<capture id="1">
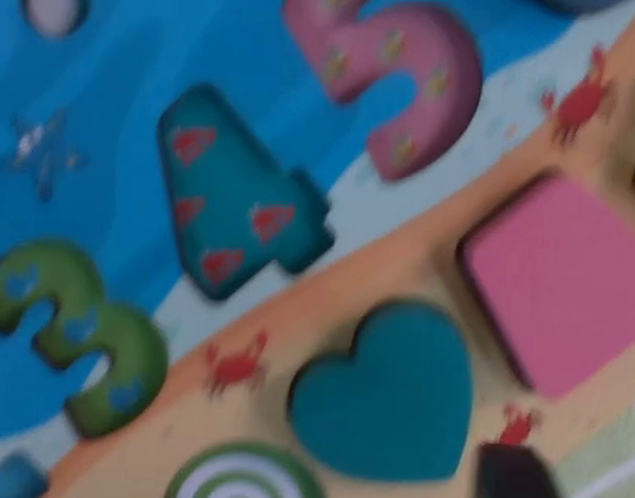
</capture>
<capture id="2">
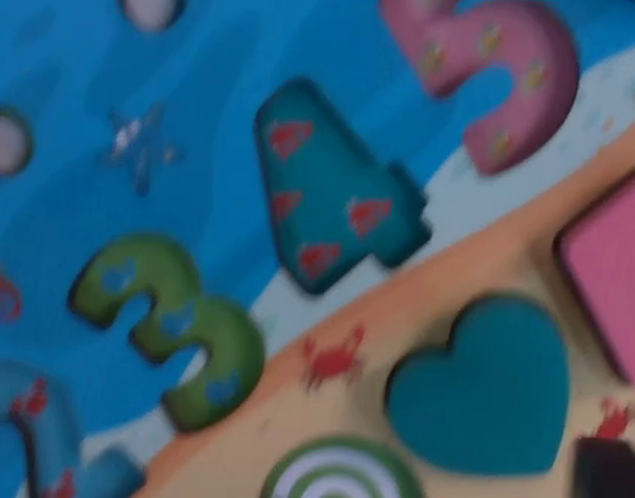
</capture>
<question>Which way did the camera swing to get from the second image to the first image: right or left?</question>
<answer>right</answer>
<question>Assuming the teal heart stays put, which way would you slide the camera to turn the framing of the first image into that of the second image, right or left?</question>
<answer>left</answer>
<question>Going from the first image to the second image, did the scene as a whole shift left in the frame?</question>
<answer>no</answer>
